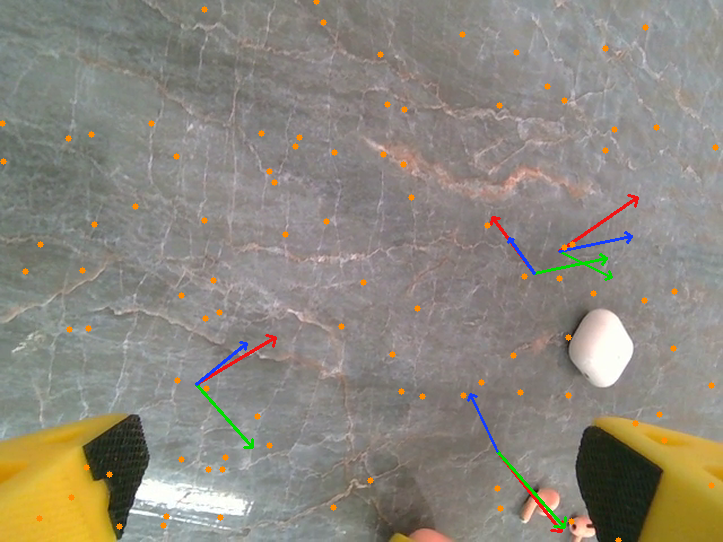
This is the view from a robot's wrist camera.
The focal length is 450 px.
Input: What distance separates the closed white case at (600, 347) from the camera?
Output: 298 mm
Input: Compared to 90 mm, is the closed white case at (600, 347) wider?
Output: no
